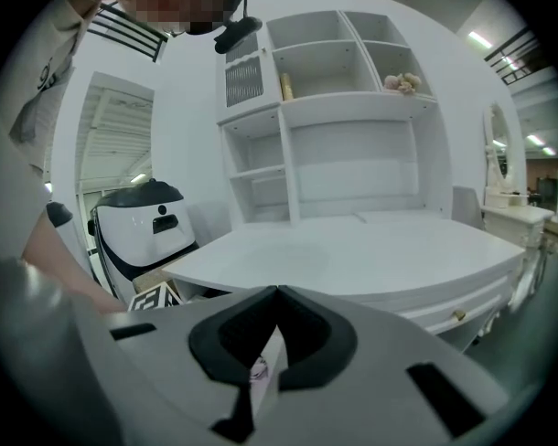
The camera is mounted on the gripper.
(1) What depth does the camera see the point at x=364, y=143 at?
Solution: 58.8 cm
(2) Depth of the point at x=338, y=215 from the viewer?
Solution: 71.0 cm
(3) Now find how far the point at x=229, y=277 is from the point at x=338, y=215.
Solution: 63.4 cm
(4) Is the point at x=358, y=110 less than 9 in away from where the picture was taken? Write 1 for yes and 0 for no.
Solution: 0
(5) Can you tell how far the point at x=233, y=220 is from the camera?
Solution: 61.8 cm
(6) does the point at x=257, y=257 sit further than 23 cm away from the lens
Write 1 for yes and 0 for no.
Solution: 1
